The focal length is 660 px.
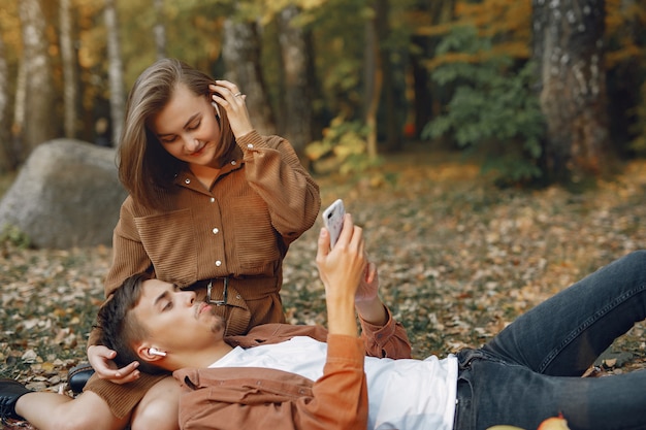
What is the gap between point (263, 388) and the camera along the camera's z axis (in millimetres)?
2586

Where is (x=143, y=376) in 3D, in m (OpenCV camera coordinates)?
(-0.81, 0.73, 2.99)

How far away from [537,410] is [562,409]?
92 mm

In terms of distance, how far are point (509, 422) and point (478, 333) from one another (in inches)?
92.5

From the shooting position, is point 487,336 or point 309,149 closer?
point 487,336

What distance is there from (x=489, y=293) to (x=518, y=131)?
437 cm

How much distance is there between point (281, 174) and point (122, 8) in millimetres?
20479

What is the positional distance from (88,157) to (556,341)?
7247 mm

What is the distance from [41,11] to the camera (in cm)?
1499

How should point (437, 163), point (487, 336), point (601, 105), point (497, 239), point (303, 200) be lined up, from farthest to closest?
point (437, 163), point (601, 105), point (497, 239), point (487, 336), point (303, 200)

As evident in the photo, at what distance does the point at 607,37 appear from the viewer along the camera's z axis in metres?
12.3

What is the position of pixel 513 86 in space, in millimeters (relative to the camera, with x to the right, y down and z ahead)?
(2732, -1851, 9508)

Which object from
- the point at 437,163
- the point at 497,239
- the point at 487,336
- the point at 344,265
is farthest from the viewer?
the point at 437,163

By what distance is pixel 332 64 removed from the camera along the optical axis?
22656 millimetres

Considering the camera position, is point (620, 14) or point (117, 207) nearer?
point (117, 207)

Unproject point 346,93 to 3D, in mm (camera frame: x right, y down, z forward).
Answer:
(1074, -5631, 30641)

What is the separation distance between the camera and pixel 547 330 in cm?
292

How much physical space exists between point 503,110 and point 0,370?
731 cm

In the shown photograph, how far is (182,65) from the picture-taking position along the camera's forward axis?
10.3ft

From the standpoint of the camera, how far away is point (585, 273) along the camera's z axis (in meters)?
6.02

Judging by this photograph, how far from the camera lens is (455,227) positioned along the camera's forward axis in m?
8.47

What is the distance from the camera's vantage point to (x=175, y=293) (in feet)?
9.70

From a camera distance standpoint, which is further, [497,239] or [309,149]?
[309,149]
